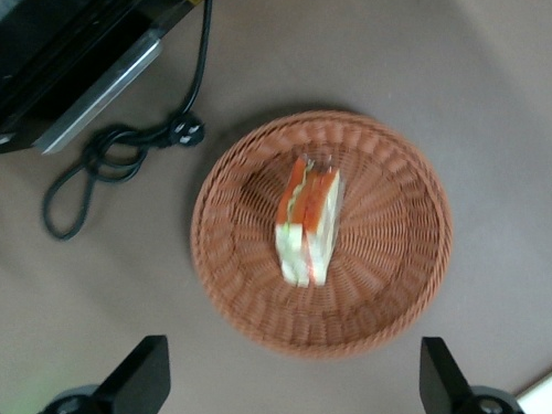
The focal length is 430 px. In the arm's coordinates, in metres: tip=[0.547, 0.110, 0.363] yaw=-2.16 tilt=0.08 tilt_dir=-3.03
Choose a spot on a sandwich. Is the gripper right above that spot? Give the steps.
Sandwich: pixel (308, 222)
Going straight down, the gripper lands at: (301, 196)
Offset right in the picture ≈ 0.007 m
Offset up in the picture ≈ -0.017 m
Picture right, in the arm's axes = (cos(yaw), sin(yaw)) = (cos(-2.16), sin(-2.16)) = (-0.556, -0.831)
Picture up, in the arm's axes = (-sin(yaw), cos(yaw)) = (0.831, -0.556)
Move = offset right × picture right + offset up × picture up = 0.007 × (-0.556, -0.831) + (-0.017) × (0.831, -0.556) = (-0.018, 0.004) m
Target = tip + move = (0.547, 0.110) + (-0.018, 0.004) = (0.529, 0.114) m
Distance to move = √((-0.018)² + 0.004²) = 0.018 m
Lined up (within 0.02 m)? 0.018 < 0.02, so yes
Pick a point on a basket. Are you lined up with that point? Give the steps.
Basket: pixel (382, 299)
Going straight down, the gripper lands at: (301, 196)
Offset right in the picture ≈ 0.097 m
Offset up in the picture ≈ -0.149 m
Picture right, in the arm's axes = (cos(yaw), sin(yaw)) = (cos(-2.16), sin(-2.16)) = (-0.556, -0.831)
Picture up, in the arm's axes = (-sin(yaw), cos(yaw)) = (0.831, -0.556)
Move = offset right × picture right + offset up × picture up = 0.097 × (-0.556, -0.831) + (-0.149) × (0.831, -0.556) = (-0.178, 0.002) m
Target = tip + move = (0.547, 0.110) + (-0.178, 0.002) = (0.369, 0.112) m
Distance to move = √((-0.178)² + 0.002²) = 0.178 m
Lined up (within 0.02 m)? 0.178 ≥ 0.02, so no
